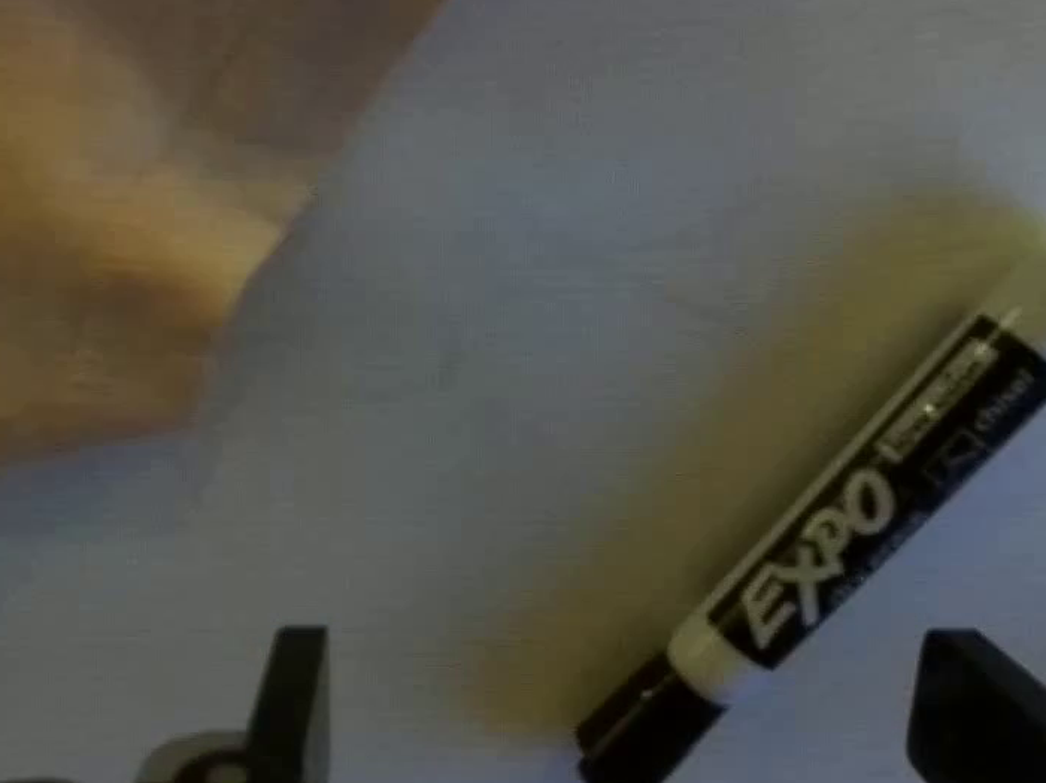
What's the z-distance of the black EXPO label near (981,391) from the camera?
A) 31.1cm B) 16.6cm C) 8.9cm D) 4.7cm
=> B
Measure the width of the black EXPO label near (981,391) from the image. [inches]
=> 0.6in
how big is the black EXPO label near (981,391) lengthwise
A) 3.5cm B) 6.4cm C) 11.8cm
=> B
